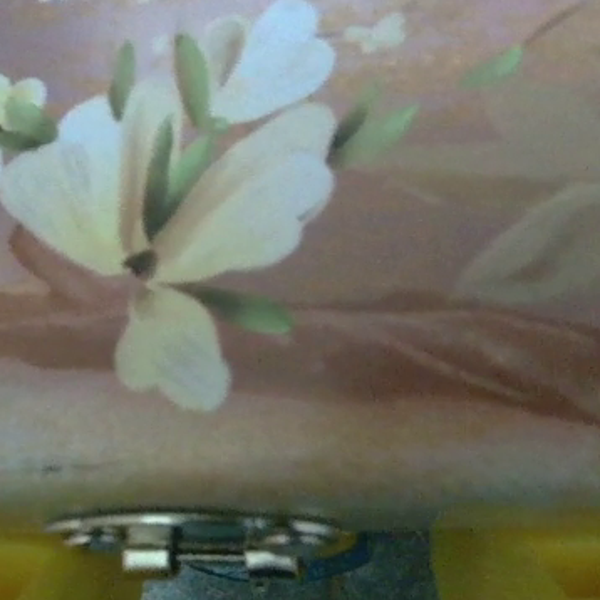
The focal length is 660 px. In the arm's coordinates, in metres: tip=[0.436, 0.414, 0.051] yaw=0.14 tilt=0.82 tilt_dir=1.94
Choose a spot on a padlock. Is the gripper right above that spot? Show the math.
Padlock: at (233, 545)
Spot straight below the gripper: (291, 505)
Error right in the picture ≈ 0.006 m (measured parallel to the ground, though from here the point appears left of the landing spot)
Error up in the picture ≈ -0.002 m
Picture right, in the arm's axes = (cos(yaw), sin(yaw)) = (cos(0.14), sin(0.14)) = (0.990, 0.140)
Picture up, in the arm's axes = (-sin(yaw), cos(yaw)) = (-0.140, 0.990)
Move = error right · picture right + error up · picture up = 0.006 · (0.990, 0.140) + (-0.002) · (-0.140, 0.990) = (0.006, -0.001) m
Target = tip + move = (0.436, 0.414) + (0.006, -0.001) = (0.442, 0.413) m
Length of the move = √(0.006² + (-0.001)²) = 0.006 m
Lined up (within 0.02 m)? 0.006 < 0.02, so yes
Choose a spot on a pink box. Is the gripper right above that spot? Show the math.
Pink box: at (450, 200)
Spot straight below the gripper: (291, 505)
Error right in the picture ≈ 0.024 m
Error up in the picture ≈ 0.020 m
Picture right, in the arm's axes = (cos(yaw), sin(yaw)) = (cos(0.14), sin(0.14)) = (0.990, 0.140)
Picture up, in the arm's axes = (-sin(yaw), cos(yaw)) = (-0.140, 0.990)
Move = error right · picture right + error up · picture up = 0.024 · (0.990, 0.140) + 0.020 · (-0.140, 0.990) = (0.021, 0.023) m
Target = tip + move = (0.436, 0.414) + (0.021, 0.023) = (0.457, 0.437) m
Length of the move = √(0.021² + 0.023²) = 0.031 m
Lined up (within 0.02 m)? 0.031 ≥ 0.02, so no
